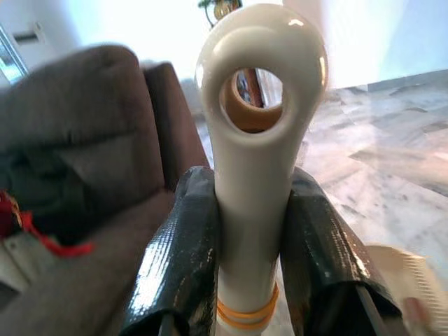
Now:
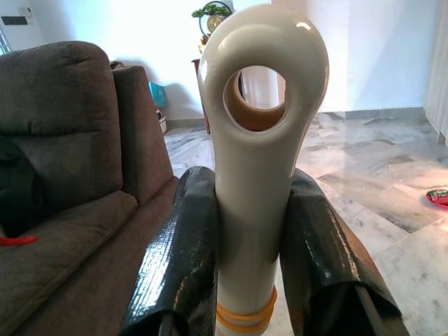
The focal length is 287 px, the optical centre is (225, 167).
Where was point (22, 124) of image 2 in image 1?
[62, 135]
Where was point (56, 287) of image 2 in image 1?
[123, 291]
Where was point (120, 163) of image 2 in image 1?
[161, 162]
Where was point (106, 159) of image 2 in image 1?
[147, 160]
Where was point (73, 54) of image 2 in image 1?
[104, 58]
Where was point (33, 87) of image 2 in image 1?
[69, 97]
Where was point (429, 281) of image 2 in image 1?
out of view
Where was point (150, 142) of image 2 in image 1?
[187, 138]
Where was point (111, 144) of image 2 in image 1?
[151, 144]
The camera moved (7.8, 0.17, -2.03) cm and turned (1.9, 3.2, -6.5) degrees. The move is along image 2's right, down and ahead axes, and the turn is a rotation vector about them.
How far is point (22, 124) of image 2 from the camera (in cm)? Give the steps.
In image 1: (62, 135)
Lens distortion: small
Corrected for the turn = (62, 135) rotated by (-1.9, -3.2, 6.5) degrees = (45, 124)
Shift in x = 45 - 22 = 23 px
Pixels from centre = 45 - 225 = -180 px
Depth = (focal length * move right - pixels from centre * move ahead) / shift = (287 * 7.8 - (-180) * (-2.03)) / 23 = (2238.6 - 365.4) / 23 = 1873.2 / 23 = 81.4 cm
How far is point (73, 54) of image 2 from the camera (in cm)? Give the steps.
In image 1: (104, 58)
Lens distortion: small
Corrected for the turn = (104, 58) rotated by (-1.9, -3.2, 6.5) degrees = (99, 52)
Shift in x = 99 - 73 = 26 px
Pixels from centre = 99 - 225 = -126 px
Depth = (focal length * move right - pixels from centre * move ahead) / shift = (287 * 7.8 - (-126) * (-2.03)) / 26 = (2238.6 - 255.78) / 26 = 1982.82 / 26 = 76.3 cm
